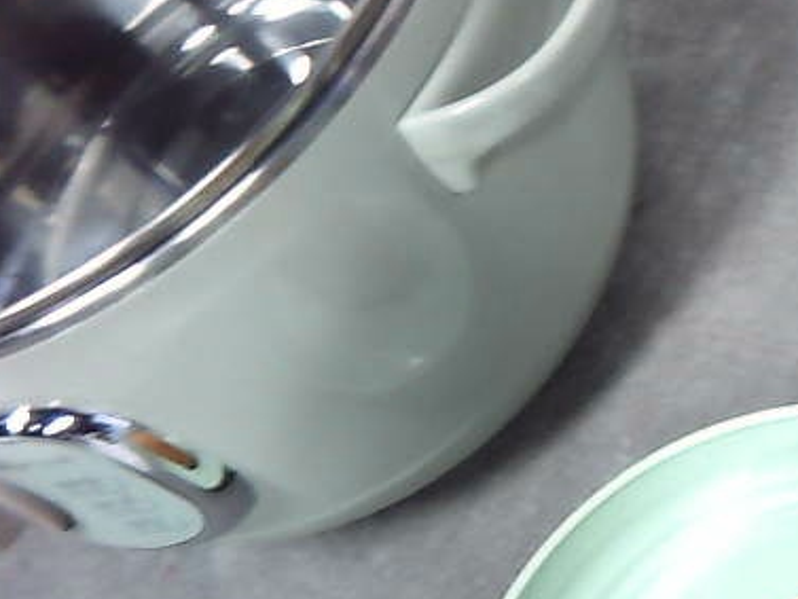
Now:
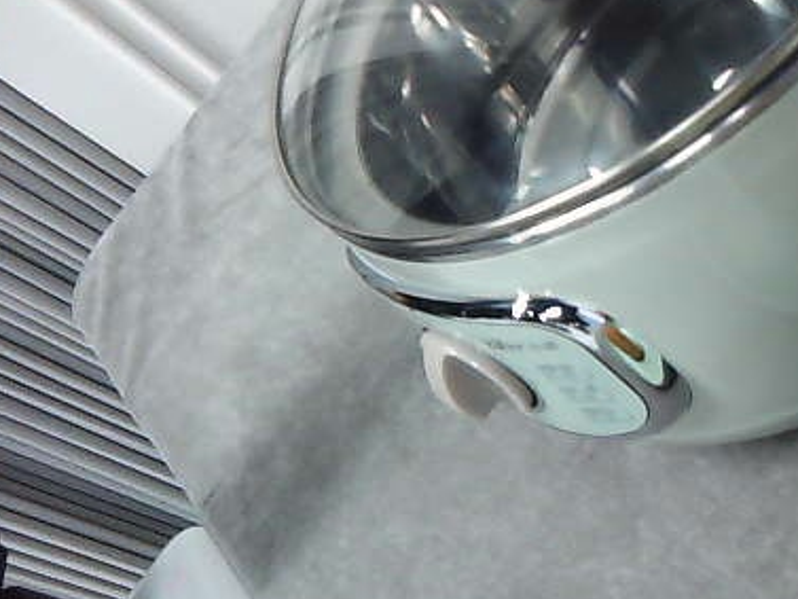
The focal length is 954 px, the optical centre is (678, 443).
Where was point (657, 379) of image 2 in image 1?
[211, 481]
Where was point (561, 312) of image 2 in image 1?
[74, 421]
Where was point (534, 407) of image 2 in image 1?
[70, 528]
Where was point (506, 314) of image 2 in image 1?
[3, 431]
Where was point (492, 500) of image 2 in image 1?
out of view
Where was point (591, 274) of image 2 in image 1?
[96, 377]
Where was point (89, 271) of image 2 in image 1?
out of view
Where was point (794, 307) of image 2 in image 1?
[346, 388]
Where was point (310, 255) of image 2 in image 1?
out of view
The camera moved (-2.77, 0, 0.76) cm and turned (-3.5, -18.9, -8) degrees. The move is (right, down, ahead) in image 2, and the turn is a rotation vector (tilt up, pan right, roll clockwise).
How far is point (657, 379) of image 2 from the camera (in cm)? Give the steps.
Same point in image 1: (211, 481)
Lens distortion: small
Without the rotation = (211, 481) rotated by (3.5, 18.9, 8) degrees = (560, 383)
Shift in x = 560 - 657 = -97 px
Pixels from centre = 560 - 678 = -118 px
Depth = (focal length * move right - pixels from centre * move ahead) / shift = (954 * (-2.77) - (-118) * 0.76) / (-97) = (-2642.58 - (-89.68)) / (-97) = -2552.9 / (-97) = 26.3 cm
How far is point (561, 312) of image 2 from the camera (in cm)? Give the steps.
Same point in image 1: (74, 421)
Lens distortion: small
Without the rotation = (74, 421) rotated by (3.5, 18.9, 8) degrees = (459, 316)
Shift in x = 459 - 561 = -102 px
Pixels from centre = 459 - 678 = -219 px
Depth = (focal length * move right - pixels from centre * move ahead) / shift = (954 * (-2.77) - (-219) * 0.76) / (-102) = (-2642.58 - (-166.44)) / (-102) = -2476.14 / (-102) = 24.3 cm
